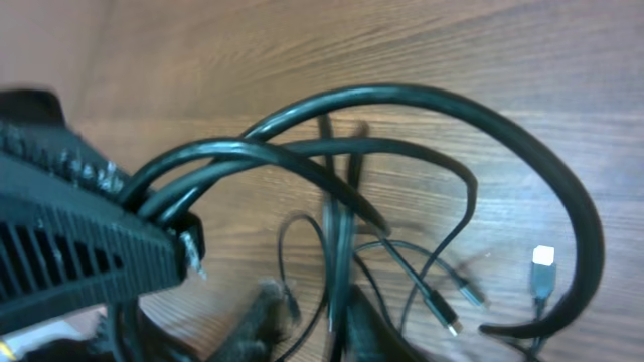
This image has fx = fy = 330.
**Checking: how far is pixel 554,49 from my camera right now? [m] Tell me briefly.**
From where the picture was taken, pixel 554,49 is about 0.310 metres away.

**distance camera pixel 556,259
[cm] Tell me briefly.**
From the lens, pixel 556,259 is about 27.2 centimetres away.

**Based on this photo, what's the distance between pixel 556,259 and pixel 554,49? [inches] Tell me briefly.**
Pixel 554,49 lies at a distance from pixel 556,259 of about 7.8 inches.

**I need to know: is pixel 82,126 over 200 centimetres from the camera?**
no

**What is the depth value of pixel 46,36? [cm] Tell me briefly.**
Pixel 46,36 lies at roughly 80.8 centimetres from the camera.

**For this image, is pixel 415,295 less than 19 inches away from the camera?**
yes

